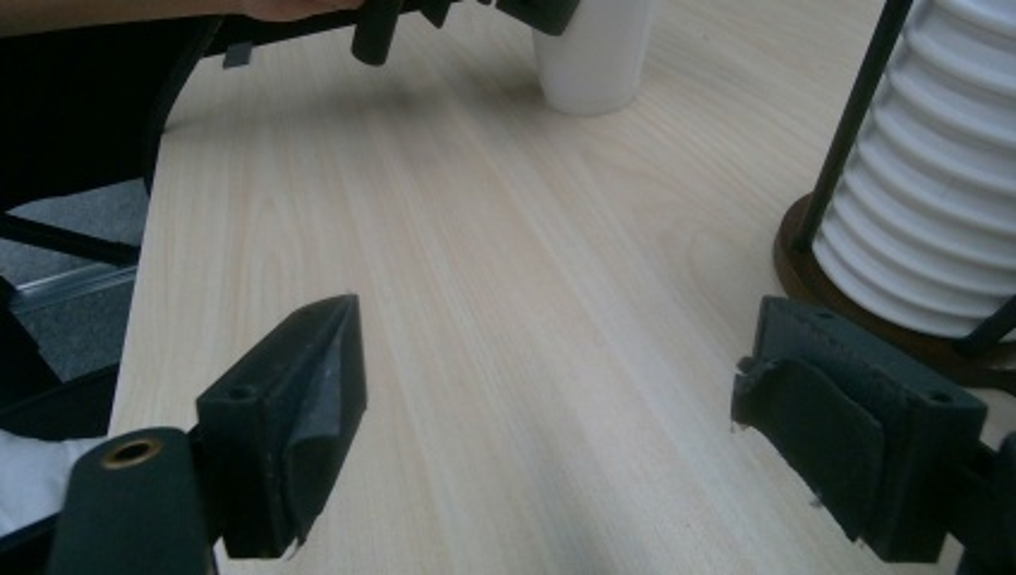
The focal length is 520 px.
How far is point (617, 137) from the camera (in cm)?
30.3
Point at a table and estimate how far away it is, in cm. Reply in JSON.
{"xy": [504, 298], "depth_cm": 22.6}
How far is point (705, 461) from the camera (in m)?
0.170
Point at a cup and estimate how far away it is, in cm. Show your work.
Pixel: (597, 56)
Endpoints: (537, 58), (643, 58)
Span in pixels = 643 - 537 = 106 px
Physical span ≈ 6.2 cm
Depth = focal length * physical span / span in pixels = 520 * 6.2 / 106 = 30.4 cm
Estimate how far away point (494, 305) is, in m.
0.223
